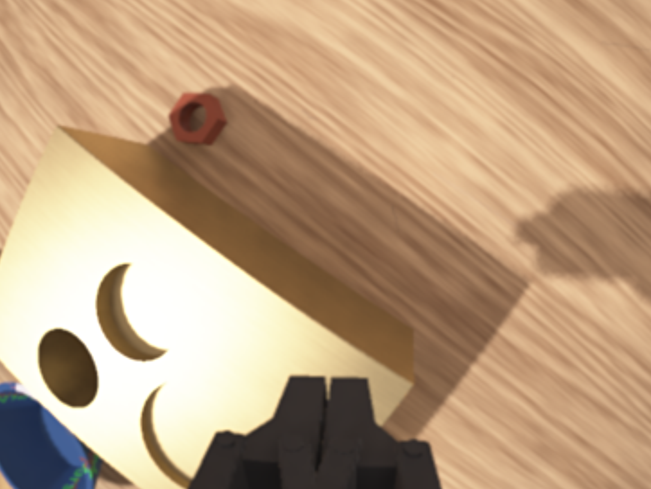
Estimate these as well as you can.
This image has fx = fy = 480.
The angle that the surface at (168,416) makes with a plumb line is 90°.
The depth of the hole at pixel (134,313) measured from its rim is 1.1 centimetres.
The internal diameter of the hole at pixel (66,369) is 3.8 centimetres.
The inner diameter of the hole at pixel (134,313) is 4.0 centimetres.
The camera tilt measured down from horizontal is 79°.
